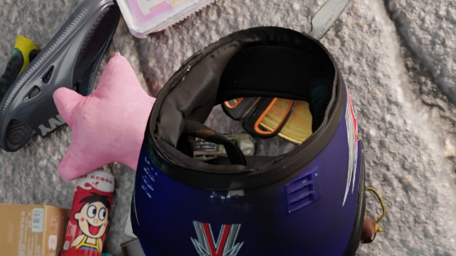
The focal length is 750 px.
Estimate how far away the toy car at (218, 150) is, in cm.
100.3
